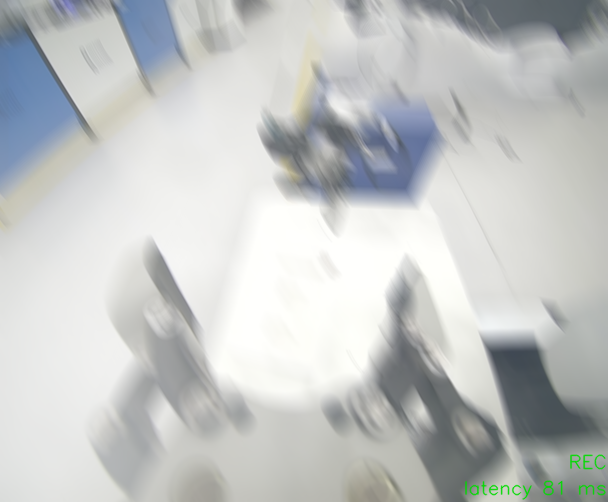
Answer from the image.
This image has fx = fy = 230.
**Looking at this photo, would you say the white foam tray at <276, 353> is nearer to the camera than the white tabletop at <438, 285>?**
Yes

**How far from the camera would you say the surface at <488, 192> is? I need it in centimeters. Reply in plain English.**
Depth: 166.4 cm.

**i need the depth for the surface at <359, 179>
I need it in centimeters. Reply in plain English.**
I'd estimate 79.5 cm.

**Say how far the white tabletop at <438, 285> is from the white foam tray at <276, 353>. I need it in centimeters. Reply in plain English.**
Straight line: 44.1 cm.

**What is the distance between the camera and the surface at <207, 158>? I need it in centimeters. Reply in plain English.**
It's about 207.0 cm away.

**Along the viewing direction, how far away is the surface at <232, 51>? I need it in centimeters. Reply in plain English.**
It's roughly 433.8 cm from the lens.

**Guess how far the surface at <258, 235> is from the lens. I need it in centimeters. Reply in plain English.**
69.8 cm from the camera.

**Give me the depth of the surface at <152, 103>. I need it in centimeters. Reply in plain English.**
About 299.4 cm from the camera.

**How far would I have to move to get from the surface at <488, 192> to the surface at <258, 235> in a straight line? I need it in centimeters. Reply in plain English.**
About 192.2 cm apart.

